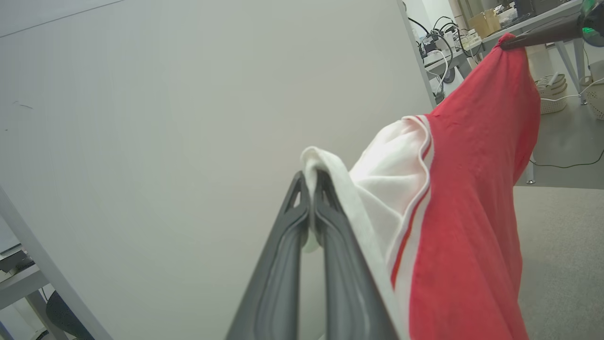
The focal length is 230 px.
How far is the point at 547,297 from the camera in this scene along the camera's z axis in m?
0.352

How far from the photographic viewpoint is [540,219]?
1.693 ft

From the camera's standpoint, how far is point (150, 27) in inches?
15.83

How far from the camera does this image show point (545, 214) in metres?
0.525

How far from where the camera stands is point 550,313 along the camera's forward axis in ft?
1.076

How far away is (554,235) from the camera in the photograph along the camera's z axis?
0.454 m
